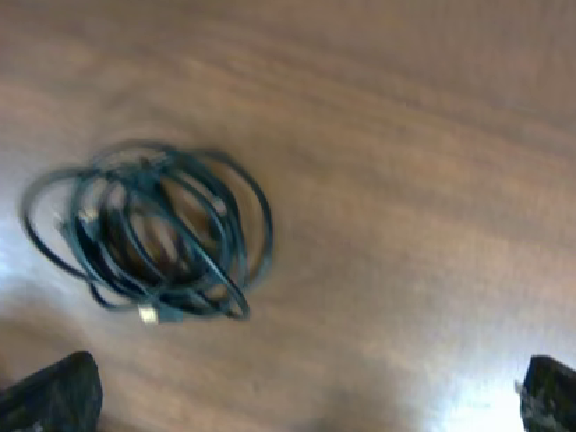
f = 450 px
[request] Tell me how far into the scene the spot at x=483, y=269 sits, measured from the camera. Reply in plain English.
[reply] It's about 0.338 m away.
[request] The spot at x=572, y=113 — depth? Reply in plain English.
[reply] I'd say 0.329 m.
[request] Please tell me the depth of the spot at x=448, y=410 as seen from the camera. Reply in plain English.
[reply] Estimated at 0.340 m.
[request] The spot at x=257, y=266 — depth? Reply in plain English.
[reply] The camera is 0.366 m from the spot at x=257, y=266.
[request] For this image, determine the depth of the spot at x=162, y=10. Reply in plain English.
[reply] The spot at x=162, y=10 sits about 0.381 m away.
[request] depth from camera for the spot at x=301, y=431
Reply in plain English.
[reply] The spot at x=301, y=431 sits about 0.358 m away.
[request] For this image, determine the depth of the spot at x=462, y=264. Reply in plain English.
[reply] The depth is 0.340 m.
